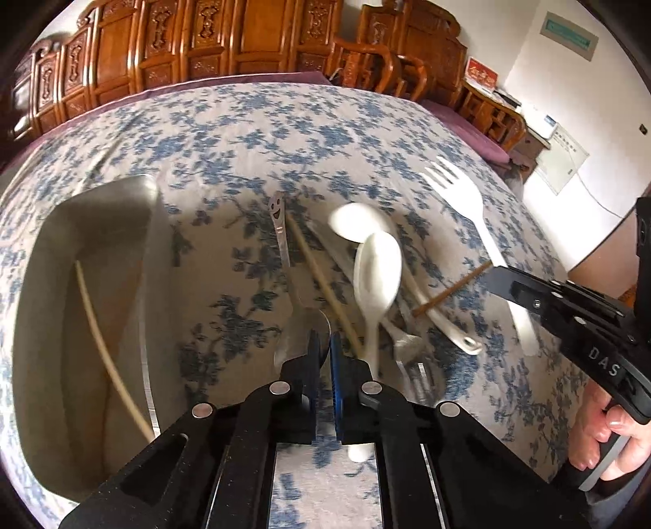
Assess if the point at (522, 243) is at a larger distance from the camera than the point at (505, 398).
yep
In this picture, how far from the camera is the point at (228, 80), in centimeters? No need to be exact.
The camera is separated from the point at (228, 80) by 71 centimeters.
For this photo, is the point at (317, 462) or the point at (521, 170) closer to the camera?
Depth-wise, of the point at (317, 462) and the point at (521, 170), the nearer is the point at (317, 462).
